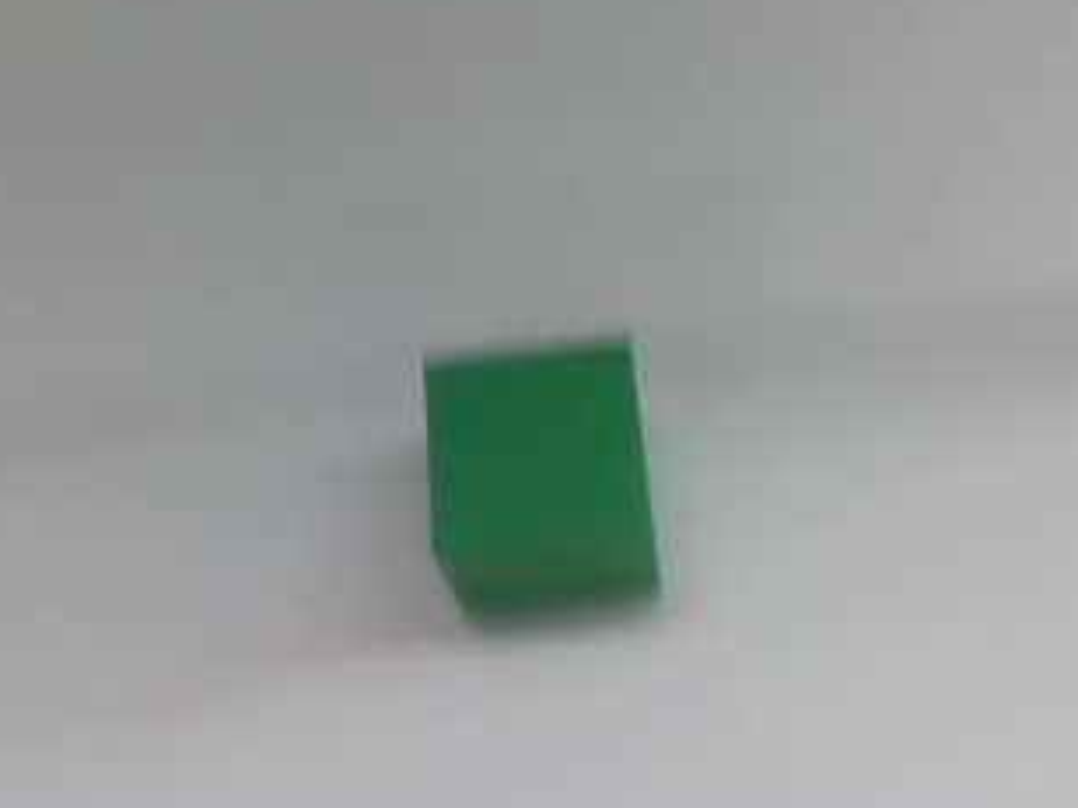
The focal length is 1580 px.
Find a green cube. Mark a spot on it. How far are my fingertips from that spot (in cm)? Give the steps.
Where the fingertips would meet: pixel (559, 624), depth ~ 11.9 cm
Green cube: pixel (540, 515), depth ~ 36.3 cm
Ahead = object depth - fingertip depth = 36.3 - 11.9 = 24.4 cm
Right of the fingertips ~ 1.1 cm
Down from the fingertips ~ 4.1 cm
Distance = sqrt(ahead**2 + right**2 + down**2) = sqrt(24.4**2 + 1.1**2 + 4.1**2) = 24.8 cm
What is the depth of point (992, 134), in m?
0.455
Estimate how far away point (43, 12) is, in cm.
52.8
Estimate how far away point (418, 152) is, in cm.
47.9
